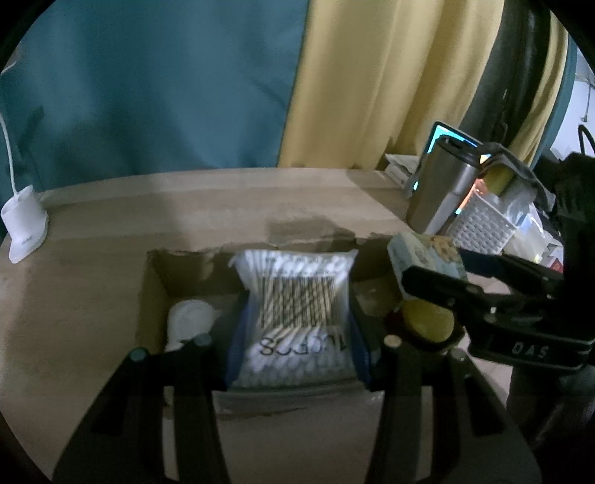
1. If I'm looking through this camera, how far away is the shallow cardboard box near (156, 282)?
6.3 in.
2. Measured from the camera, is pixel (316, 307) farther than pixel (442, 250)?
No.
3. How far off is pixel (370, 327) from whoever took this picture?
3.4 in.
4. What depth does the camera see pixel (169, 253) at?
6.3 in.
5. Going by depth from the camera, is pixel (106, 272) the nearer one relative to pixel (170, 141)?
Yes.
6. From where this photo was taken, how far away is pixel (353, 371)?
3.5 in.
